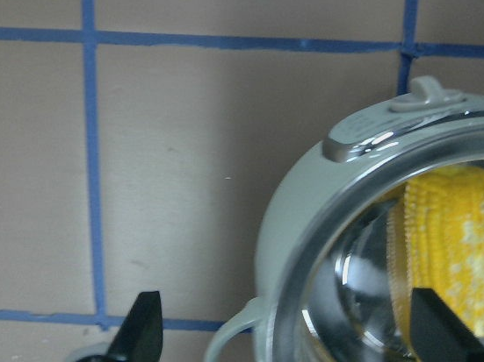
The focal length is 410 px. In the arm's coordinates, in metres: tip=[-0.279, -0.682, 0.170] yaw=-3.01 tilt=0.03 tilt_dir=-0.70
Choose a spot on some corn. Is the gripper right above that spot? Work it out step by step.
Corn: at (443, 221)
Spot straight below the gripper: (278, 260)
Gap right in the image ≈ 0.097 m
Gap up in the image ≈ 0.008 m
Image right, in the arm's axes = (cos(yaw), sin(yaw)) = (cos(-3.01), sin(-3.01)) = (-0.991, -0.131)
Image up, in the arm's axes = (-sin(yaw), cos(yaw)) = (0.131, -0.991)
Move = gap right · image right + gap up · image up = 0.097 · (-0.991, -0.131) + 0.008 · (0.131, -0.991) = (-0.095, -0.021) m
Goal = tip + move = (-0.279, -0.682) + (-0.095, -0.021) = (-0.374, -0.703) m
Distance to move = √((-0.095)² + (-0.021)²) = 0.097 m
Lined up (within 0.02 m)? 0.097 ≥ 0.02, so no
